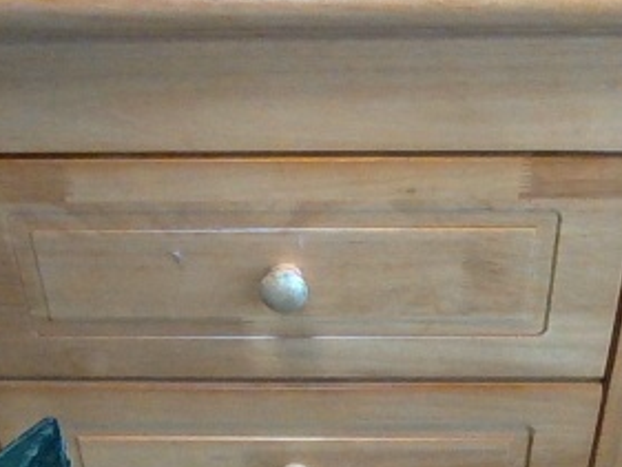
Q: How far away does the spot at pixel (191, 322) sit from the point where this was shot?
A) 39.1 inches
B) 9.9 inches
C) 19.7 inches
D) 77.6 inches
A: C
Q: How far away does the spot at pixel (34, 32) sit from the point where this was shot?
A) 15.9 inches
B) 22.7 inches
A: A
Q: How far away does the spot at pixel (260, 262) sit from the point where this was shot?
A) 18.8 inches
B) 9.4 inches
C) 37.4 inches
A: A
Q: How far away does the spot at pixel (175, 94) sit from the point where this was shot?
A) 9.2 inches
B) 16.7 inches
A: B
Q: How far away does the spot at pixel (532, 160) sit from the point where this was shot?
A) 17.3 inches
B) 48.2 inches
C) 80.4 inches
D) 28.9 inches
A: A
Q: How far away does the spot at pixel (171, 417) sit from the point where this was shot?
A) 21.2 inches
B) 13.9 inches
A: A
